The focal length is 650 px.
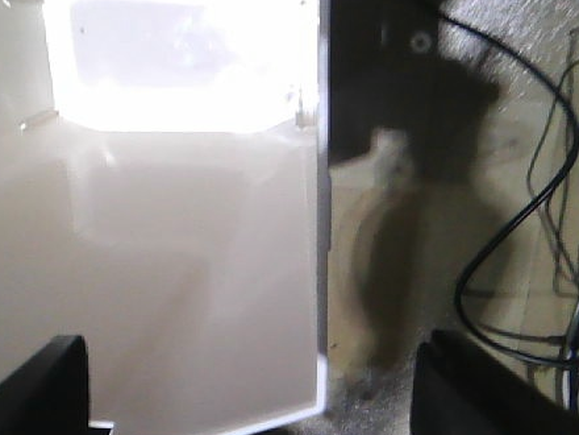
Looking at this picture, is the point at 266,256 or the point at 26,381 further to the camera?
the point at 266,256

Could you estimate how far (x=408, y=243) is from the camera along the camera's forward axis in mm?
730

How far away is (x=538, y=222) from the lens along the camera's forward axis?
0.71m

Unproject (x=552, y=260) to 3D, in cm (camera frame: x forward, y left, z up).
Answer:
(72.4, -28.3, -4.6)

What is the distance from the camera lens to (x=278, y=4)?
0.63 meters

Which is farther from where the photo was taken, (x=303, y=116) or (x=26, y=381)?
(x=303, y=116)

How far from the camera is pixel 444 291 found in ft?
2.46

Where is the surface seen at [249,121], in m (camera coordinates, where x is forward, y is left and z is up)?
(0.673, 0.041, 0.099)

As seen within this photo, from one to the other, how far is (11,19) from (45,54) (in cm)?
8.5

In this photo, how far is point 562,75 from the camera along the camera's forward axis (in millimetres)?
658

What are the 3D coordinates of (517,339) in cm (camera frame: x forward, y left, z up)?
(76.3, -26.0, -13.9)

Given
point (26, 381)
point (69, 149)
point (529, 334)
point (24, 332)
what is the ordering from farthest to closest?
point (529, 334) → point (69, 149) → point (24, 332) → point (26, 381)

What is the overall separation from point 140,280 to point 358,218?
15.72 inches

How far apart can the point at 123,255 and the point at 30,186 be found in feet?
0.44

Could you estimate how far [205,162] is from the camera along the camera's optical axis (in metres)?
0.57

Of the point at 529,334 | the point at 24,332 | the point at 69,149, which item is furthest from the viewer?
the point at 529,334

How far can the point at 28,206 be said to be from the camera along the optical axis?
17.82 inches

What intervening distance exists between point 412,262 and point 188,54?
33.1 centimetres

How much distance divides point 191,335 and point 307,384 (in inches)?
3.41

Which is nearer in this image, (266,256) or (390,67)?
(266,256)

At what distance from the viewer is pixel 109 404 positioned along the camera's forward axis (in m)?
0.25

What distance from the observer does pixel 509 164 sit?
27.26 inches

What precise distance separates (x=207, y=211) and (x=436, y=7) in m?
0.34
